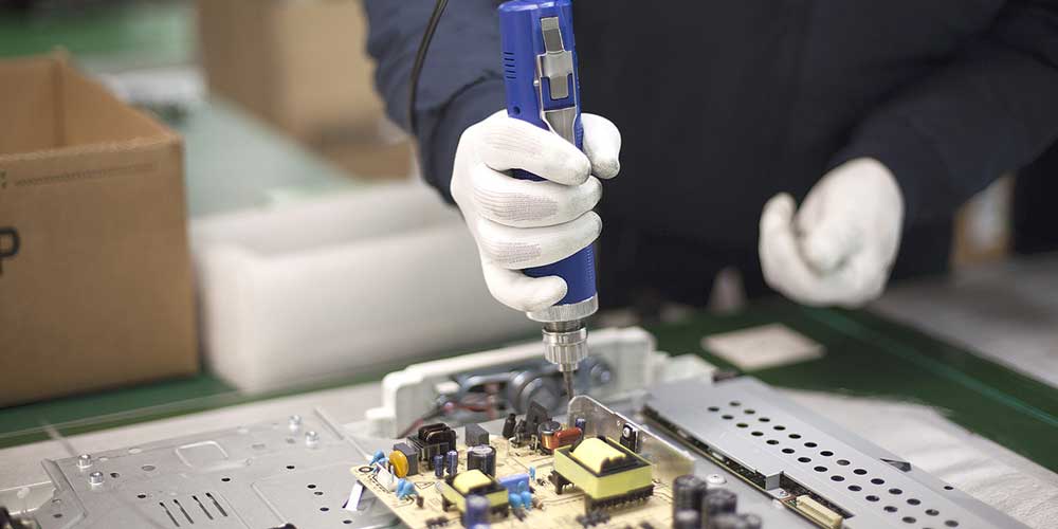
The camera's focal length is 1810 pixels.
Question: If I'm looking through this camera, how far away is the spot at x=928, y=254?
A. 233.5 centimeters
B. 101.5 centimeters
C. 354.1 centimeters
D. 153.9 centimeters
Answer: D. 153.9 centimeters

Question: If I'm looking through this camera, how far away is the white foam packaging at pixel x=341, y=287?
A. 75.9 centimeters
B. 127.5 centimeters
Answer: B. 127.5 centimeters

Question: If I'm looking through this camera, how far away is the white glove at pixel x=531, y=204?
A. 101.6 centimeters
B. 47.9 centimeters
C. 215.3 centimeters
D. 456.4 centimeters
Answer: A. 101.6 centimeters

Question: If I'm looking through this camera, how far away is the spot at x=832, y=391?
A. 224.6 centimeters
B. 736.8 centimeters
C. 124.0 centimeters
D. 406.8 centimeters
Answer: C. 124.0 centimeters

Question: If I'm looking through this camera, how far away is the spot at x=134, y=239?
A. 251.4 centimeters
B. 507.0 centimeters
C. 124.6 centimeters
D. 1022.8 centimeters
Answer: C. 124.6 centimeters

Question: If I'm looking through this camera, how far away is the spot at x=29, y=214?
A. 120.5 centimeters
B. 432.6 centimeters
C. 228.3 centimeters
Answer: A. 120.5 centimeters

